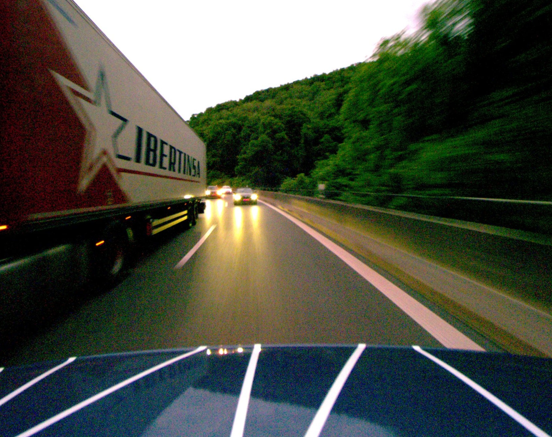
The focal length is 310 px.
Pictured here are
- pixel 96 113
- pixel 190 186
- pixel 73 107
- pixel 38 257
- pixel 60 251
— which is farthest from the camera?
pixel 190 186

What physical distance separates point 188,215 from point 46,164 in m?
7.99

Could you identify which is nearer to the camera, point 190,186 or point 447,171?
point 447,171

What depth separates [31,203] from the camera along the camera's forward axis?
2.98m

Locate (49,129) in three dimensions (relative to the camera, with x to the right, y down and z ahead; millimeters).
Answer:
(-2524, -985, 3217)

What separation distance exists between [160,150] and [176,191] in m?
1.99

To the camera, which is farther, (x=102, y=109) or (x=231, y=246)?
(x=231, y=246)

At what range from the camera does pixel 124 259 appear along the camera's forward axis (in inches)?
209

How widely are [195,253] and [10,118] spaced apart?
18.3 ft

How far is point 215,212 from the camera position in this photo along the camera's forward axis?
19729 millimetres

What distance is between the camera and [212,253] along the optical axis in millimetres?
7762

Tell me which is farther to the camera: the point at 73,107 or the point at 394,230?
the point at 394,230

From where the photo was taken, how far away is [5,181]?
2702 millimetres

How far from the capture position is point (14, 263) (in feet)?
10.9

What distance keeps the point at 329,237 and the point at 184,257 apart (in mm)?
4100

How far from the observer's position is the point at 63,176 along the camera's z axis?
3512 mm

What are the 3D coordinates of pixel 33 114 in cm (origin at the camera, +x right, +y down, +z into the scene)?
(-253, -108, 298)

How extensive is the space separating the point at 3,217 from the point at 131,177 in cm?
291

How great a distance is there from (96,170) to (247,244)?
5247mm

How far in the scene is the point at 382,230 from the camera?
7228 millimetres

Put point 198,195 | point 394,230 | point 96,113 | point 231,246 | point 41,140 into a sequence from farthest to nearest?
point 198,195 → point 231,246 → point 394,230 → point 96,113 → point 41,140

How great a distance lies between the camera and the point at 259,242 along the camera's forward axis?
29.8 ft

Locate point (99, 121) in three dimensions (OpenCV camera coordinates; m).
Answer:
(-2.63, -1.43, 4.35)
